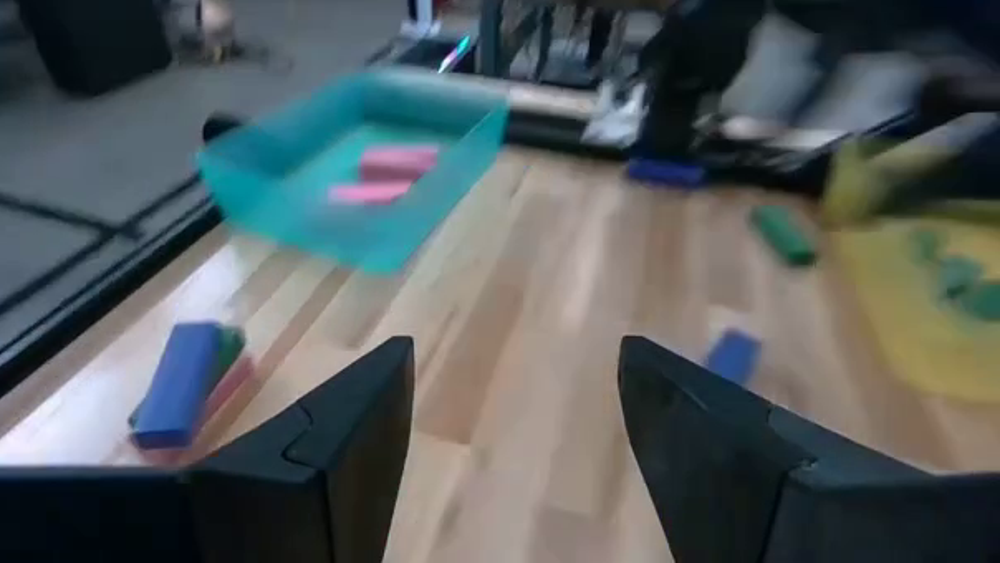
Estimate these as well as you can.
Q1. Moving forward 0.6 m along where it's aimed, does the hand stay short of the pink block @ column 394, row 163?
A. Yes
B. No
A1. B.

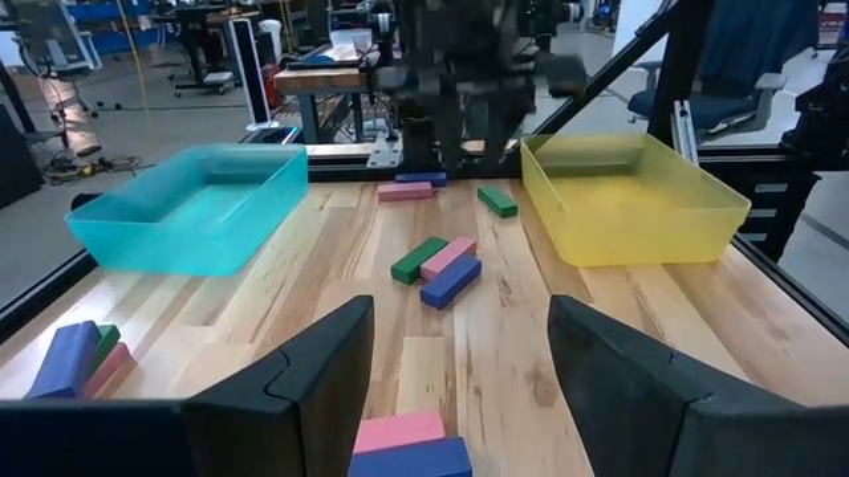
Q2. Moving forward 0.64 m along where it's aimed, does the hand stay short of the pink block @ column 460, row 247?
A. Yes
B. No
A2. B.

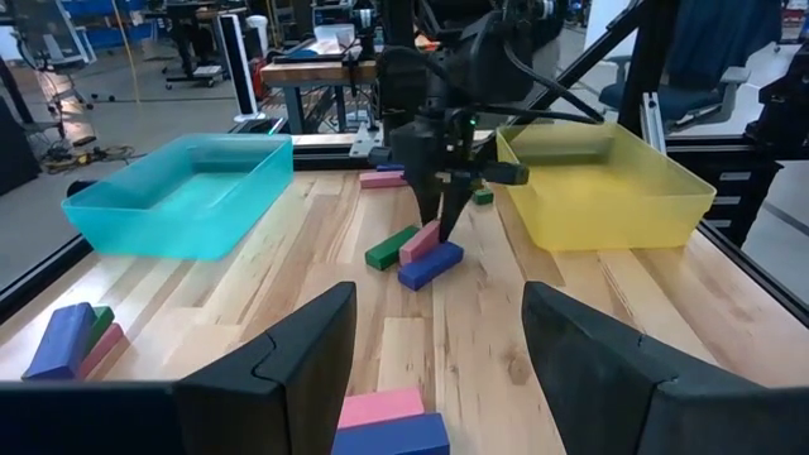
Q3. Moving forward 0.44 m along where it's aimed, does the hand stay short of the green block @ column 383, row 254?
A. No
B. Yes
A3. A.

